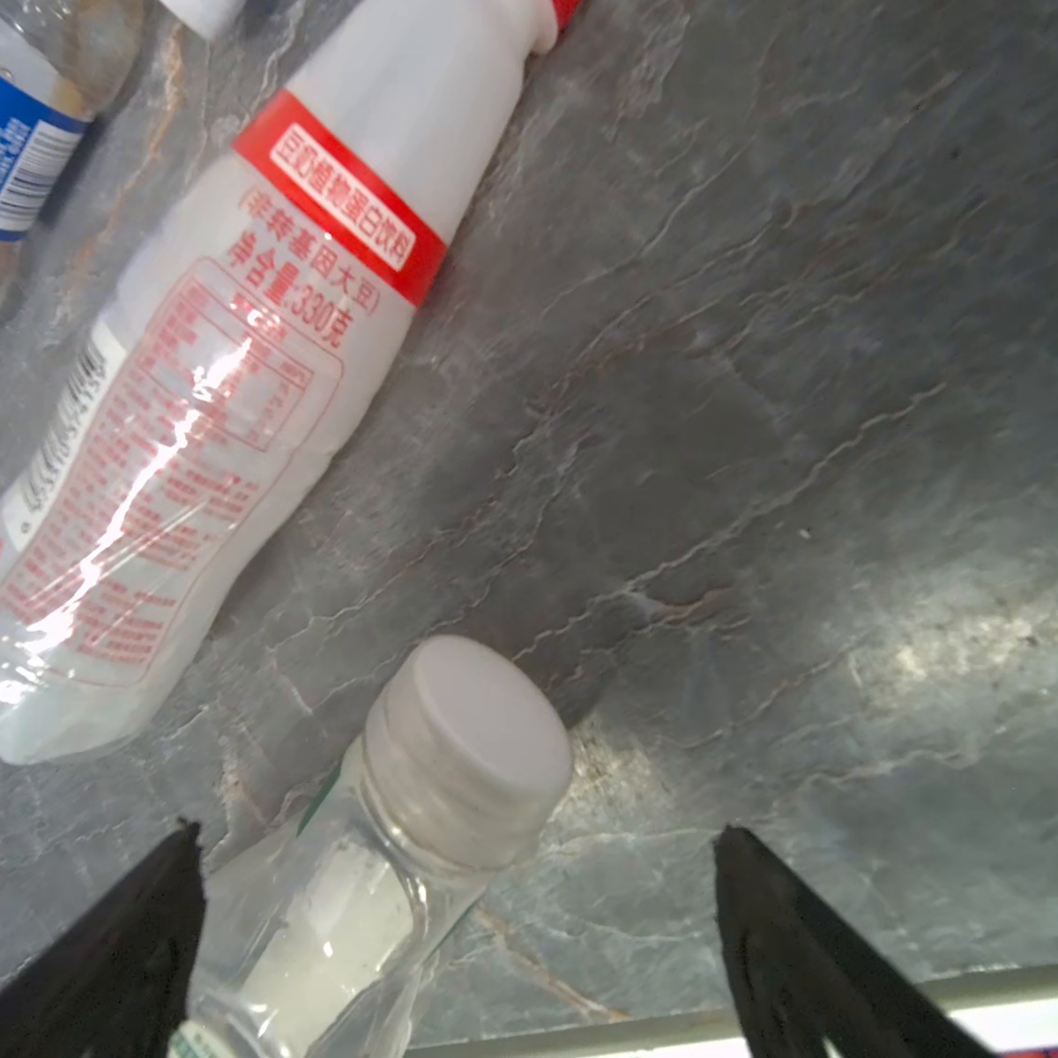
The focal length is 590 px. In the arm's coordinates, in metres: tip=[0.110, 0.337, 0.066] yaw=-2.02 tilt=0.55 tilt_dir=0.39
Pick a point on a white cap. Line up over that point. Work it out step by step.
White cap: at (468, 747)
Where the gripper would land: (487, 804)
Error right in the image ≈ -0.004 m
Error up in the image ≈ 0.009 m
Image right, in the arm's axes = (cos(yaw), sin(yaw)) = (cos(-2.02), sin(-2.02)) = (-0.434, -0.901)
Image up, in the arm's axes = (-sin(yaw), cos(yaw)) = (0.901, -0.434)
Move = error right * image right + error up * image up = -0.004 * (-0.434, -0.901) + 0.009 * (0.901, -0.434) = (0.010, 0.000) m
Target = tip + move = (0.110, 0.337) + (0.010, 0.000) = (0.120, 0.337) m
Distance to move = sqrt(0.010^2 + 0.000^2) = 0.010 m
Lined up before moving (within 0.02 m)? 0.010 < 0.02, so yes
